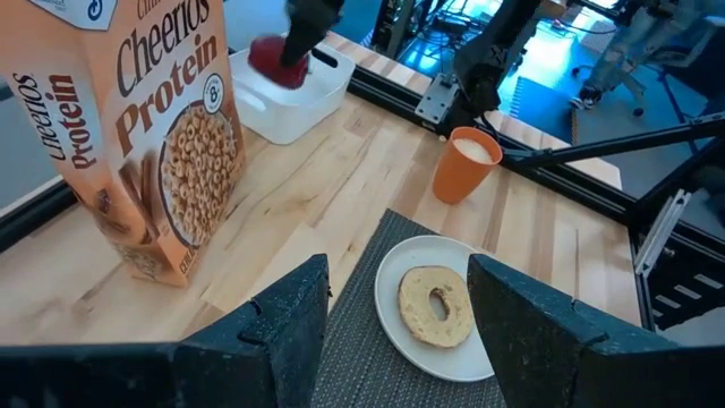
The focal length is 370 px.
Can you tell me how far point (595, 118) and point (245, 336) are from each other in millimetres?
3528

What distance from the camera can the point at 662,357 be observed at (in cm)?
4.4

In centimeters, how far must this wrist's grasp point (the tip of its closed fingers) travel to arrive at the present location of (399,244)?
36.8

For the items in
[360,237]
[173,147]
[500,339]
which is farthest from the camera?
[360,237]

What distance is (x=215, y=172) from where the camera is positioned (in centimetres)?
42.3

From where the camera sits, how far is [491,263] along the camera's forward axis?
97 mm

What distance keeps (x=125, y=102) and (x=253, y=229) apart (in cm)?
23.1

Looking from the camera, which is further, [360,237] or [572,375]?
[360,237]

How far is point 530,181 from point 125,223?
63.2cm

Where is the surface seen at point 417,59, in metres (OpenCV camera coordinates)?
(0.347, -1.003, 2.477)

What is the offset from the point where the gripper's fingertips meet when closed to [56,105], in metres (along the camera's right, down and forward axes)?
(-0.184, -0.076, 0.093)

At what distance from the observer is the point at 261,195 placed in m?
0.496

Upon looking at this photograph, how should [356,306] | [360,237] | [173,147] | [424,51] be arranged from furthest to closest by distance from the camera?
1. [424,51]
2. [360,237]
3. [356,306]
4. [173,147]

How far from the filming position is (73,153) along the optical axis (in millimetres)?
225

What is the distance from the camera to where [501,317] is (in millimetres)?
85

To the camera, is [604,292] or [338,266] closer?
[338,266]

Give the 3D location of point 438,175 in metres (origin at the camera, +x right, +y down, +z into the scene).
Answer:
(0.111, -0.050, 0.560)

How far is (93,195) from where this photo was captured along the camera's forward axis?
25.5cm

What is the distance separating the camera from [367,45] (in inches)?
103.11

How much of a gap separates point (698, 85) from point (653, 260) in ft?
14.465

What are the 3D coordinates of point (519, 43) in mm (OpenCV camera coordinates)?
(245, -262, 583)

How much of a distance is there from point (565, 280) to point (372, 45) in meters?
2.433

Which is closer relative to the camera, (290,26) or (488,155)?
(290,26)

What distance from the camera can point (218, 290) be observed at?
15.63 inches

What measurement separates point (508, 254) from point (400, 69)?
0.473m

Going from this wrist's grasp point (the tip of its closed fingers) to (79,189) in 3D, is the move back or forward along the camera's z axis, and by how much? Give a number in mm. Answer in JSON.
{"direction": "forward", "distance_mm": 140}

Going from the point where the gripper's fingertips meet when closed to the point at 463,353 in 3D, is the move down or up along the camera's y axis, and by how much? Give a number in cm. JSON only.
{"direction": "down", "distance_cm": 14.5}
